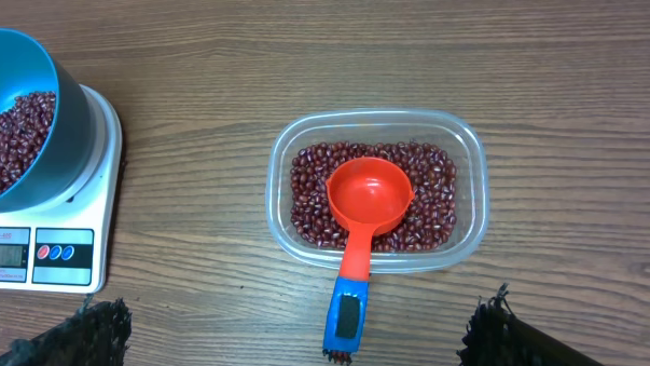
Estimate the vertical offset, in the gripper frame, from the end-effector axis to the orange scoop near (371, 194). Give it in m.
Shift 0.053 meters down.
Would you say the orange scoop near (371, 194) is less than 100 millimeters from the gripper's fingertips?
no
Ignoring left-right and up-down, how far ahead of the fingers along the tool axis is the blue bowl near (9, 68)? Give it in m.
The blue bowl near (9, 68): 0.293 meters.
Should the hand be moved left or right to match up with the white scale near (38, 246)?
It's left for the white scale near (38, 246).
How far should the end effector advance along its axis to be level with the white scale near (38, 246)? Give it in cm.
Approximately 22.5 centimeters.
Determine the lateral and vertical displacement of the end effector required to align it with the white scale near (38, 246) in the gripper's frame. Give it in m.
Move 0.271 meters left and 0.126 meters down.
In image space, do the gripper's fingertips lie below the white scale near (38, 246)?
Yes.
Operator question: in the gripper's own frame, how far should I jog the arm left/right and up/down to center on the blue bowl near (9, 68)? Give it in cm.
The gripper should go 29.5 centimeters left and 4.0 centimeters up.
